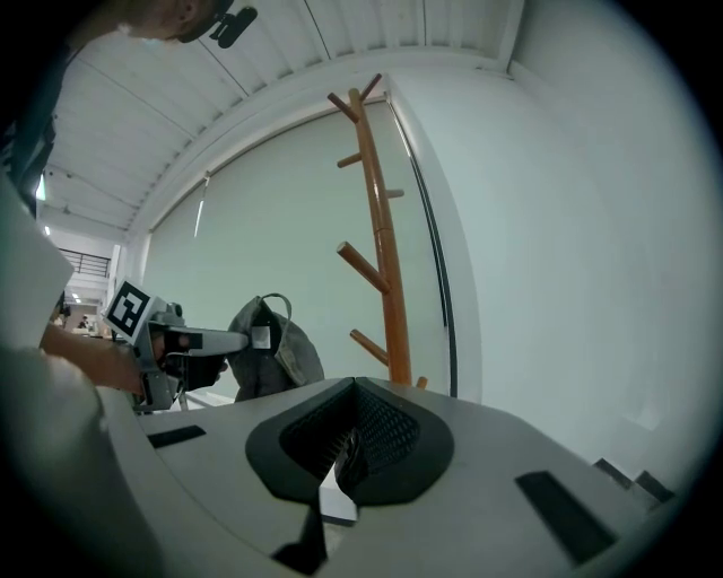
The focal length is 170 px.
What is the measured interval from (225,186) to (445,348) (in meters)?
1.845

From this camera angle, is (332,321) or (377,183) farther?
(332,321)

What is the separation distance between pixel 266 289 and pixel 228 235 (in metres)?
0.545

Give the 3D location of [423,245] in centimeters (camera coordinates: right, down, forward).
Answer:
(27.0, -19.9, 71.0)

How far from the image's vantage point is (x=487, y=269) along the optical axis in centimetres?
44.1

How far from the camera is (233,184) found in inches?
39.42

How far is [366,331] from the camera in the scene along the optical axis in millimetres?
756

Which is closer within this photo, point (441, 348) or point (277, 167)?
point (441, 348)

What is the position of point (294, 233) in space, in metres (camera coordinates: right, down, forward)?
(-0.357, -0.308, 0.851)

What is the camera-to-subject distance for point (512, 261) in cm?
42.5

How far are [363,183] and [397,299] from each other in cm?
77.6

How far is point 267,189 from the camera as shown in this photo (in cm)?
91.4

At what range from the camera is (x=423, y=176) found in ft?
2.248

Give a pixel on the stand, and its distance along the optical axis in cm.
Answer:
[382,248], 24.4 cm

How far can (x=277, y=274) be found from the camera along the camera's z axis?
2.838 feet

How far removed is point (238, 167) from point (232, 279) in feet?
2.999

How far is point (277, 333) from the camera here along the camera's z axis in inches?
8.47

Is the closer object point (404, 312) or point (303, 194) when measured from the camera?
point (404, 312)
